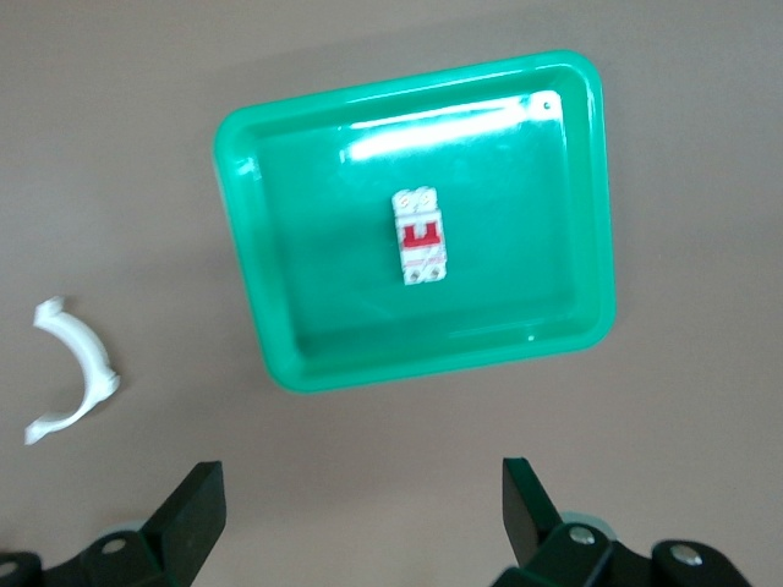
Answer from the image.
Question: What's the green tray's width?
[A] 0.192 m
[B] 0.567 m
[C] 0.330 m
Answer: C

Question: From the camera, how far is the green tray?
[A] 0.424 m
[B] 0.738 m
Answer: A

